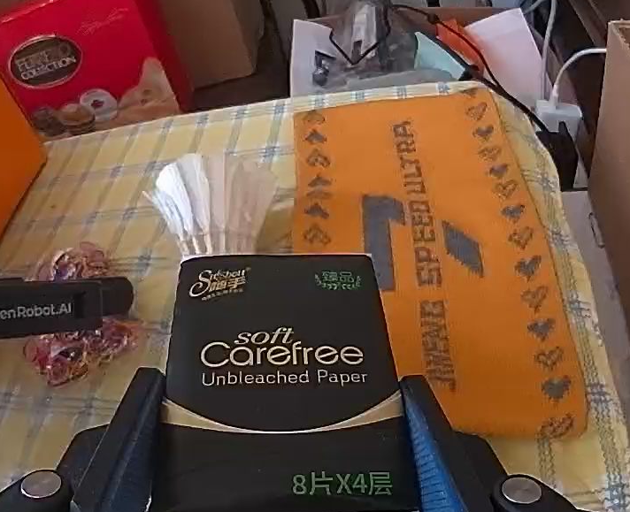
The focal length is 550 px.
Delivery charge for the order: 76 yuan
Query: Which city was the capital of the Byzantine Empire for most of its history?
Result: Constantinople
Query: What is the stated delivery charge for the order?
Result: 76 yuan
Query: The tissue pack at 285,388 closer than the spot at 530,274? Reply YES or NO.
Result: YES
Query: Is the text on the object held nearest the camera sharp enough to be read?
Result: Yes, the main lettering on the nearest object is clear enough to be read.
Query: The tissue pack at 285,388 is how far from the spot at 550,119? Use a full sentence.
Result: distance from the spot at 550,119 to the tissue pack at 285,388 is roughly 51.9 centimeters
Query: Figure out the depth difference between the spot at 282,294 and the closer spot at 524,505
Use a full sentence.
Result: The difference in camera distance, the spot at 282,294 minus the spot at 524,505, is 5.6 centimeters.
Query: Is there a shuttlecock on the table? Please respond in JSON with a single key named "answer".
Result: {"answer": "yes"}
Query: Estimate the distance from the camera to the spot at 300,328. Use a full sentence.
Result: Looking through the camera, the spot at 300,328 is about 12.3 centimeters away.
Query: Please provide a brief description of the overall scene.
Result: A black gripper holds a dark pack of paper tissues above a table covered with a yellow checked cloth. A white shuttlecock, an orange patterned textile and a clear-wrapped bundle of pinkish items lie on the table. Boxes, cables and assorted other items are visible in the background.
